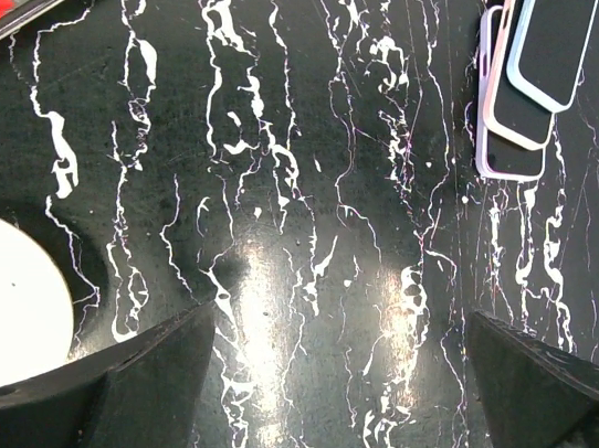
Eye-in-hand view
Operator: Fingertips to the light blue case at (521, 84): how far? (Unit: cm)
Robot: 31.2 centimetres from the fingertips.
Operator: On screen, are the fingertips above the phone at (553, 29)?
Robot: No.
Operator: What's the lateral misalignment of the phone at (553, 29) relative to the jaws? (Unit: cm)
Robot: 18.0 centimetres right.
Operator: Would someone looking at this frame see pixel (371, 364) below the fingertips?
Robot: Yes.
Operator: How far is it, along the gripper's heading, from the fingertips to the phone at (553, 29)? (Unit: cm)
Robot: 31.8 centimetres more.
